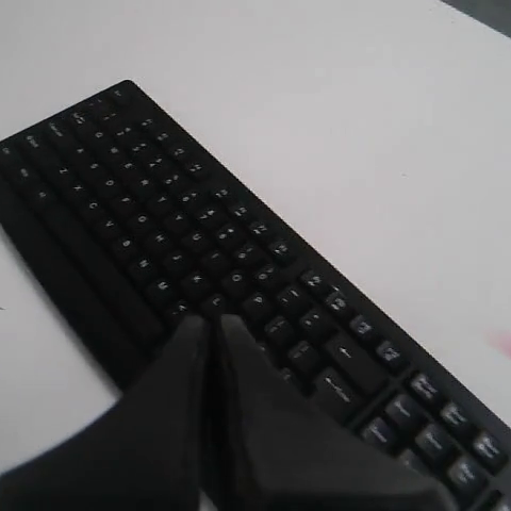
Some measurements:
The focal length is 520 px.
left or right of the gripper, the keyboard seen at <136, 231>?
Left

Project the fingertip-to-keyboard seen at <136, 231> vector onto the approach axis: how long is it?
~21 centimeters

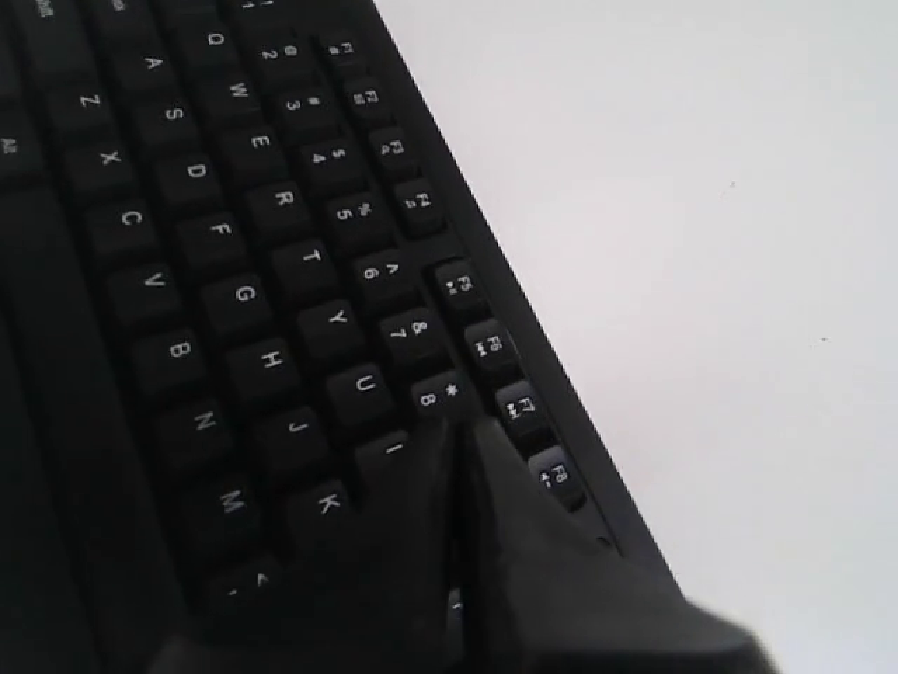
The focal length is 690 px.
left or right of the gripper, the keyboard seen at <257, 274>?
Left

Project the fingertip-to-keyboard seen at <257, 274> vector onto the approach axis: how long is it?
~7 centimeters

